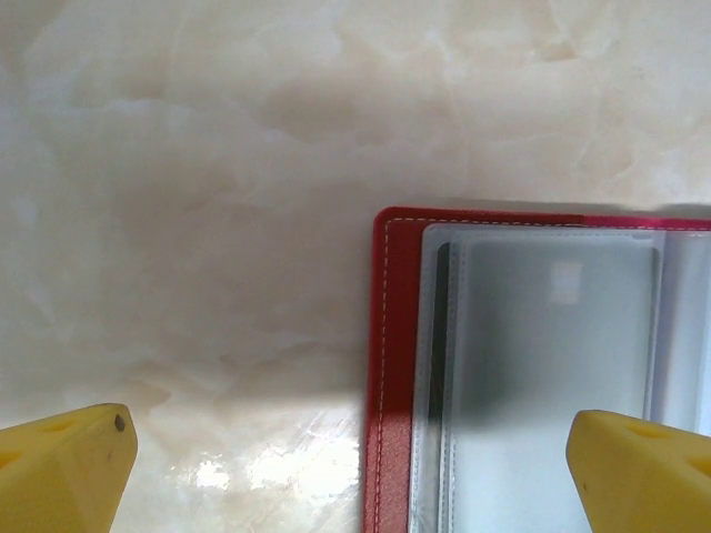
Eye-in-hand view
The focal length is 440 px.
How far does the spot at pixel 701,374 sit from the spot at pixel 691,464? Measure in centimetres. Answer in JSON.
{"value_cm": 8.1}
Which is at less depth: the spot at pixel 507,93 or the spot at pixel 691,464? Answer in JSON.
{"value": "spot at pixel 691,464"}
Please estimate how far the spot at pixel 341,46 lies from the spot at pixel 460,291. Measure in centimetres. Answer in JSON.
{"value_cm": 7.2}
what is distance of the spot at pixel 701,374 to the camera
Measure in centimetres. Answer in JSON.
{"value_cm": 13.0}
